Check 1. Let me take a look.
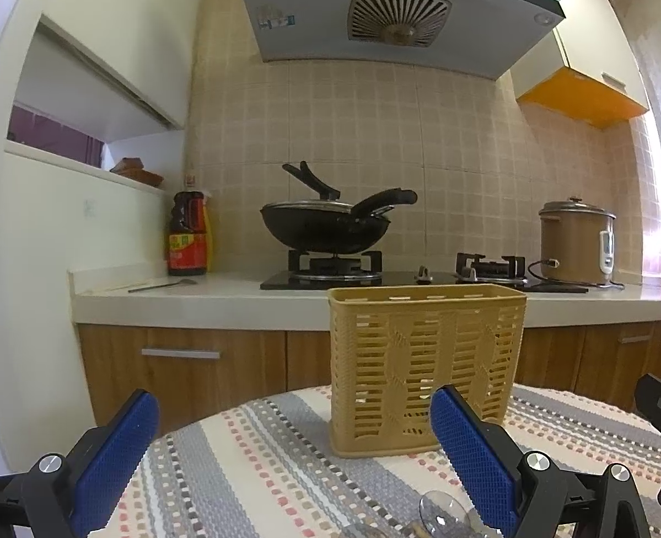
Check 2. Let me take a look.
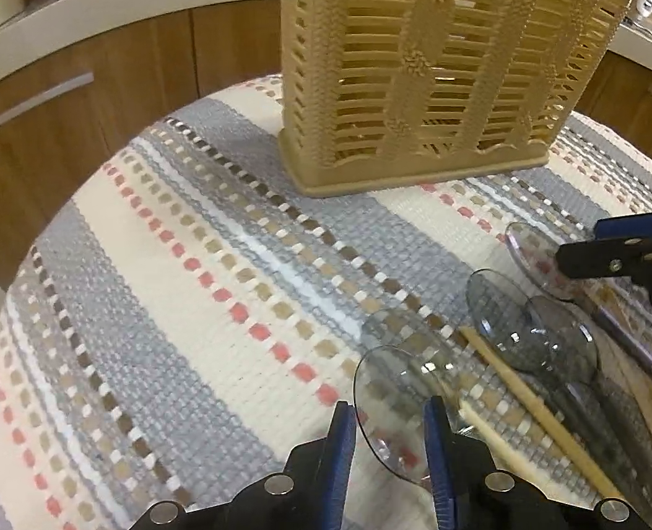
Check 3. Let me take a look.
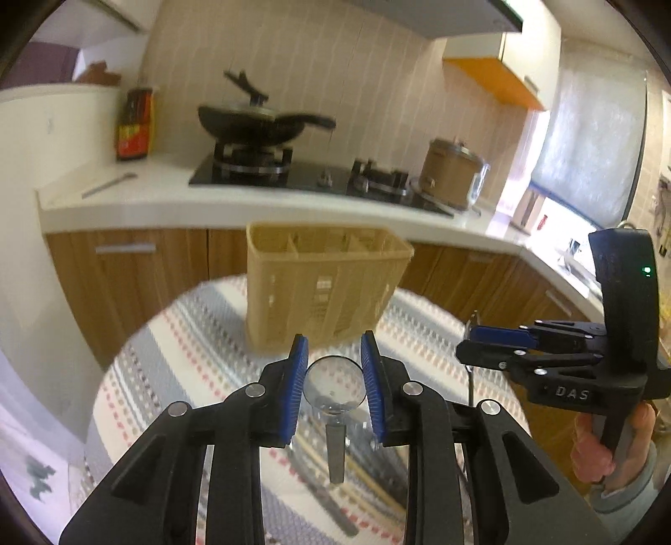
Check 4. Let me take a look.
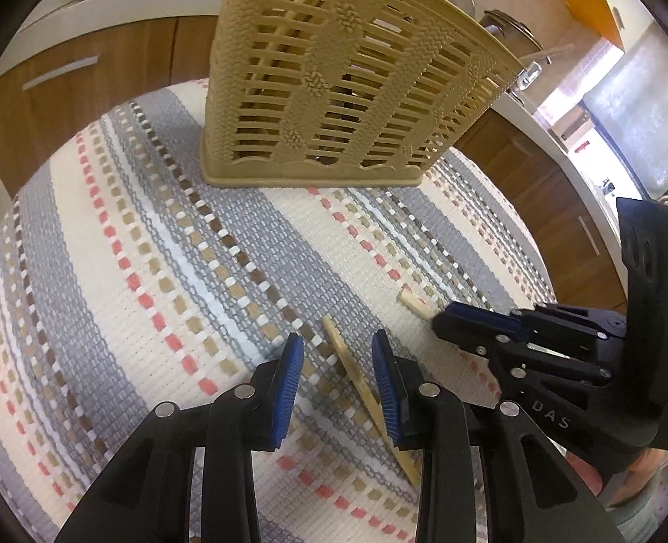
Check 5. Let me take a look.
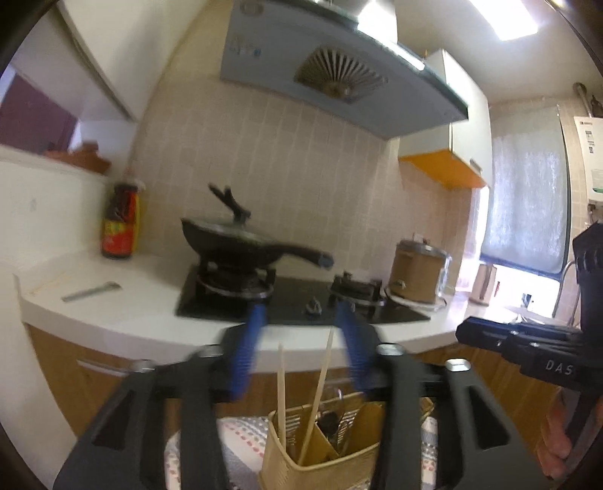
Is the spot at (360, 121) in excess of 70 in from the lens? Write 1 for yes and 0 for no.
0
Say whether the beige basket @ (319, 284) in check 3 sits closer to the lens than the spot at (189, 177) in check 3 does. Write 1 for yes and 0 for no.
1
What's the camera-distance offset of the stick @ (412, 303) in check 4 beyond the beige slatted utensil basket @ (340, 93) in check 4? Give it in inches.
2 in
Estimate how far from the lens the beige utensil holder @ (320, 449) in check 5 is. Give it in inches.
6 in
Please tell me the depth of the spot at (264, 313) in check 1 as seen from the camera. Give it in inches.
19 in
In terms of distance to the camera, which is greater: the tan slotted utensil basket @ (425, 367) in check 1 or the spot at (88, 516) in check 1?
the tan slotted utensil basket @ (425, 367) in check 1
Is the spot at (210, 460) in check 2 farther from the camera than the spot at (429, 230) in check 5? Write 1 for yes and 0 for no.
0
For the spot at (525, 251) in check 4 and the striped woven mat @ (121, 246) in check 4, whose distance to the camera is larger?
the spot at (525, 251) in check 4
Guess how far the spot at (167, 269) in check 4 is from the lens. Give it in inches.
5 in
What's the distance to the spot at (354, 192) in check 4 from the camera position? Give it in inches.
7 in
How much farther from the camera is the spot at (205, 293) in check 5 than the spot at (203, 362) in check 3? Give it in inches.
10 in
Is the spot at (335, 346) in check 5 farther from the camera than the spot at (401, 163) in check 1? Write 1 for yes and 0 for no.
0
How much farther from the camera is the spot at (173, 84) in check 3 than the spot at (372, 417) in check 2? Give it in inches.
18 in
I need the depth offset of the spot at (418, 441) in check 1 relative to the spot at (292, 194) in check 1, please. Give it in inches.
-31 in
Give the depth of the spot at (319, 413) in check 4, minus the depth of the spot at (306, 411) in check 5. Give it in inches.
-3 in
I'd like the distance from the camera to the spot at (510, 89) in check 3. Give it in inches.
30 in
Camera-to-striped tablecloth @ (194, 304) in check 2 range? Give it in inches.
6 in
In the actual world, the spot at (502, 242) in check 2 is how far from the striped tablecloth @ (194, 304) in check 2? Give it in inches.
6 in
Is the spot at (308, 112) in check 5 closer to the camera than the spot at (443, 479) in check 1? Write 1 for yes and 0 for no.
0
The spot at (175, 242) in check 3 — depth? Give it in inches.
16 in
